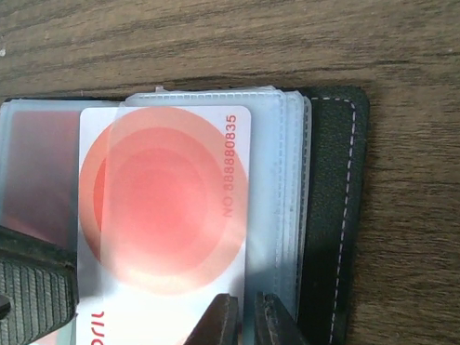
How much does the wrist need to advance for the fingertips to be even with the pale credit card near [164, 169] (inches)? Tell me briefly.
Looks like 0.9 in.
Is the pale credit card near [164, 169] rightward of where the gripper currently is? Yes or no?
no
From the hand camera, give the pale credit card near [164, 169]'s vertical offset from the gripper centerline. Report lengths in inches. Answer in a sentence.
Nudge it 1.3 in up.
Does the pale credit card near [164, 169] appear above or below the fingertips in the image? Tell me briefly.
In the image, the pale credit card near [164, 169] is above the fingertips.
